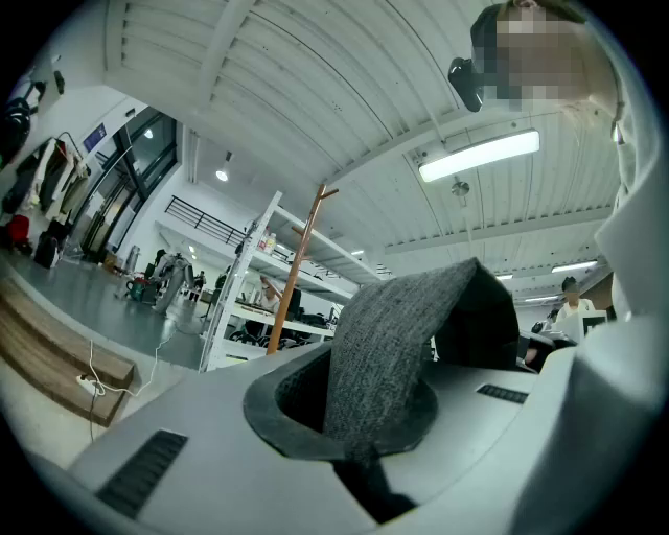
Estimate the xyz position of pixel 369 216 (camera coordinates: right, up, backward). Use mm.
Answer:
(602, 859, -2593)

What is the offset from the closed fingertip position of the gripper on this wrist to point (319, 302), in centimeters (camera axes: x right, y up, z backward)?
(-44.4, -98.8, -442.1)

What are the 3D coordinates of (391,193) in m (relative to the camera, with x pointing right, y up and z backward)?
(0.800, 1.026, -2.023)

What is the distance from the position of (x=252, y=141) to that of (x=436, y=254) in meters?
3.793

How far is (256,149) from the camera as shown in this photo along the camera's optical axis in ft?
4.947

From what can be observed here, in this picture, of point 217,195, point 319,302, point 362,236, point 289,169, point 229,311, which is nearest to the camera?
point 229,311

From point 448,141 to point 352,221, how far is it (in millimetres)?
1912

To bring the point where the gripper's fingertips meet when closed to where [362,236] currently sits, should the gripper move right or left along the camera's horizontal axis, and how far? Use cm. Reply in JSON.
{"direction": "right", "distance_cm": 53.5}

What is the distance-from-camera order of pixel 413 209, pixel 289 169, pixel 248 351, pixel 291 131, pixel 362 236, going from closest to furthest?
1. pixel 248 351
2. pixel 291 131
3. pixel 289 169
4. pixel 413 209
5. pixel 362 236

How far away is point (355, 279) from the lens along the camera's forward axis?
2465 millimetres

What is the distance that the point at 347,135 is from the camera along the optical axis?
1.398 m

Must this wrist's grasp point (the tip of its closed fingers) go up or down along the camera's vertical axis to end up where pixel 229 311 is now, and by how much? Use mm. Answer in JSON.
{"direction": "down", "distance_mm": 237}

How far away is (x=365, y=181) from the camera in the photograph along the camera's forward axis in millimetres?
1938

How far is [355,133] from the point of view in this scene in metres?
1.359

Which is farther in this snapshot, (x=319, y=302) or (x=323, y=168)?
(x=319, y=302)

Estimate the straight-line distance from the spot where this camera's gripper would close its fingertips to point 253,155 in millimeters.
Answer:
2194

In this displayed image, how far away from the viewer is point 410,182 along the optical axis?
5.799ft

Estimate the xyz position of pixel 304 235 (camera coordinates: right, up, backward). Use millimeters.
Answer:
(-121, 129, -634)

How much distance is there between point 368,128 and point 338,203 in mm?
1254

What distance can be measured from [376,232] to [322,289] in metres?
1.815

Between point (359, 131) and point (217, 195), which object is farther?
point (217, 195)

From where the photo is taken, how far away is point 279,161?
172.0 cm

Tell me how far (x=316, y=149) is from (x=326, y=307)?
12.917 ft

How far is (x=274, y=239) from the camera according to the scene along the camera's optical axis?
1.167 m

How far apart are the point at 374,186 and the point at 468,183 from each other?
1.222 m

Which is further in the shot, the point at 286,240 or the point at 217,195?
the point at 217,195

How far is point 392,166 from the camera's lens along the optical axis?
163.7 cm
